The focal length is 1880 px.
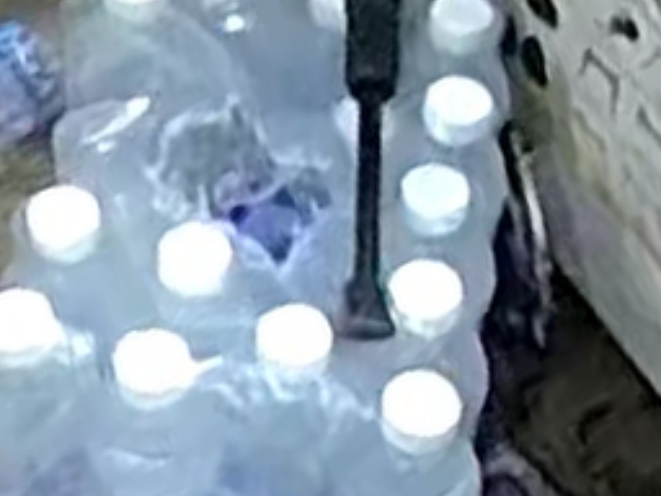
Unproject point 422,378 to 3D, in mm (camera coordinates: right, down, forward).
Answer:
(39, 55, 801)

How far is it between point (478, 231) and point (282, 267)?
0.107 metres

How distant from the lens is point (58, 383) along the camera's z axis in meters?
0.812

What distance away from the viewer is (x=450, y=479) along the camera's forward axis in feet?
2.706

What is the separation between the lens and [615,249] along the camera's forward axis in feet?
3.406

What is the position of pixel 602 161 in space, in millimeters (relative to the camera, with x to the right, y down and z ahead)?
(146, -47, 1016)

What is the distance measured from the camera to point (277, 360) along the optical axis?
2.683 ft

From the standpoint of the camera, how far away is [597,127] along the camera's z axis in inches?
39.75

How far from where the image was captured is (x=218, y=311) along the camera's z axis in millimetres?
832

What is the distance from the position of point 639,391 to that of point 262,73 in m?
0.288

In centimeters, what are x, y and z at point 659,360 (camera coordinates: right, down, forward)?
(18.1, 6.2, 104.0)

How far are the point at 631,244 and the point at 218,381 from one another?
1.023ft

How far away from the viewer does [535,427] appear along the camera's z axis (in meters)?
1.046

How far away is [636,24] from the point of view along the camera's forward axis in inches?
36.84

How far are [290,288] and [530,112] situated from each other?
0.276m

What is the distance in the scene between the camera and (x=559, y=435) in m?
1.043
